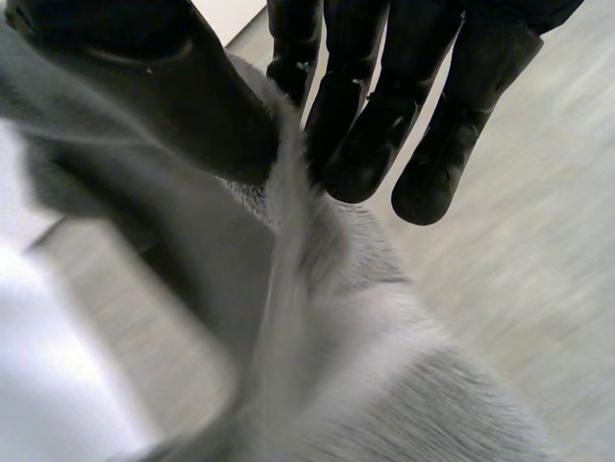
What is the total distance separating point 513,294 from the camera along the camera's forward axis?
555 mm

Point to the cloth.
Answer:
(365, 384)

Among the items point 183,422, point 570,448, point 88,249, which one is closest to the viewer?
point 570,448

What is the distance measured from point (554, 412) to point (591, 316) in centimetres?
14.0

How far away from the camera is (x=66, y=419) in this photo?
0.543 m

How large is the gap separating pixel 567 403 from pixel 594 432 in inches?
1.53

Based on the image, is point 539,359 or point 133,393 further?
point 133,393

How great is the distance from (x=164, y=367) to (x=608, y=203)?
0.772 m

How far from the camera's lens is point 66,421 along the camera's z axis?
1.772ft

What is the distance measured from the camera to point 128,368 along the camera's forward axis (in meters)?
0.699

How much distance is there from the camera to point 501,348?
0.535 metres

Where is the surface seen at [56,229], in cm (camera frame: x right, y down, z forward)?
(-57.2, 0.4, 86.6)

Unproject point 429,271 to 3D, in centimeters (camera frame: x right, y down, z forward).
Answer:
(19.9, 7.0, 60.1)

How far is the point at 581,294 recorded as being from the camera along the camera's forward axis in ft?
1.739

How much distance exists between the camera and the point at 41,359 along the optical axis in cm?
60.1

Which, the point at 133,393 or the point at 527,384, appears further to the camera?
the point at 133,393

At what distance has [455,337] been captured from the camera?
0.556 m

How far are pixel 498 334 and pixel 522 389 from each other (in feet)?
0.247
